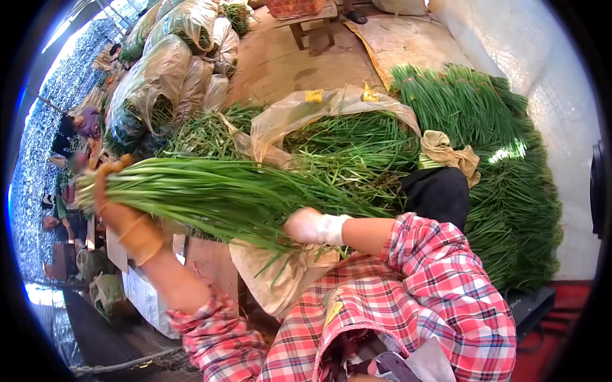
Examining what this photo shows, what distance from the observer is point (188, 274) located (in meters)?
0.217

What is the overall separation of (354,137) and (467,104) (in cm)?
56.1

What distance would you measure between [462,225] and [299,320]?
1.264ft

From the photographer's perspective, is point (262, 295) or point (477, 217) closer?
point (262, 295)

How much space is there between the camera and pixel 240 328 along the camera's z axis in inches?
8.81

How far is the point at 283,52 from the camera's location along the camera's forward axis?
112.0cm

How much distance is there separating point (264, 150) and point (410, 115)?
1.847 feet

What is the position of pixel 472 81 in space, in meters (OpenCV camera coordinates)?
(0.828, -0.550, 0.605)

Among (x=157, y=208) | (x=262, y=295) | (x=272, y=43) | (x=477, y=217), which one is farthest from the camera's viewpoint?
(x=272, y=43)

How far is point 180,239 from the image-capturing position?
25.56 inches

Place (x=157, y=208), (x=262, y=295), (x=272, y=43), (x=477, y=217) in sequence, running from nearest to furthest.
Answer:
(x=157, y=208) → (x=262, y=295) → (x=477, y=217) → (x=272, y=43)

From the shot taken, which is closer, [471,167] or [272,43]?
[471,167]

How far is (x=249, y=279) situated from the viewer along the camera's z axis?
0.437m

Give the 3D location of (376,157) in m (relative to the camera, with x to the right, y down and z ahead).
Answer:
(0.245, -0.118, 0.665)

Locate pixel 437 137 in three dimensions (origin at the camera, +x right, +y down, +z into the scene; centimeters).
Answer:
(46.3, -18.9, 57.4)

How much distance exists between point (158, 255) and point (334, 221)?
0.962 feet

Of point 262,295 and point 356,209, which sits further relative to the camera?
point 356,209

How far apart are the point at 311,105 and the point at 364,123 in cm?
21.6

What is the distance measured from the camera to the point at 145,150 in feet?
2.789

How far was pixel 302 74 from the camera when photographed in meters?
1.035

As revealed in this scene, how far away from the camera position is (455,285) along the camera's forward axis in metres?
0.152

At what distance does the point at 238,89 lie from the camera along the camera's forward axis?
1.130m

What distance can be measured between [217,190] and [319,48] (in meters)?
1.245
